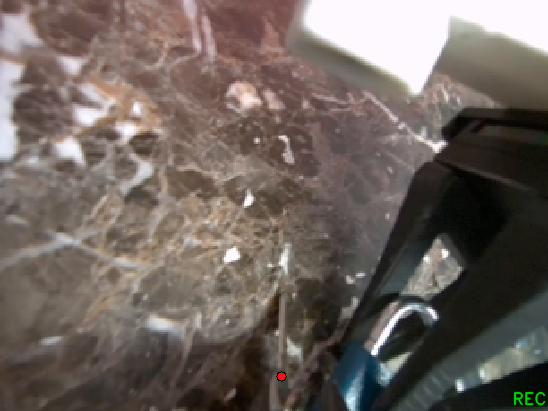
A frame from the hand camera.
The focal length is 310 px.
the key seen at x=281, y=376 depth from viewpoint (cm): 10.5
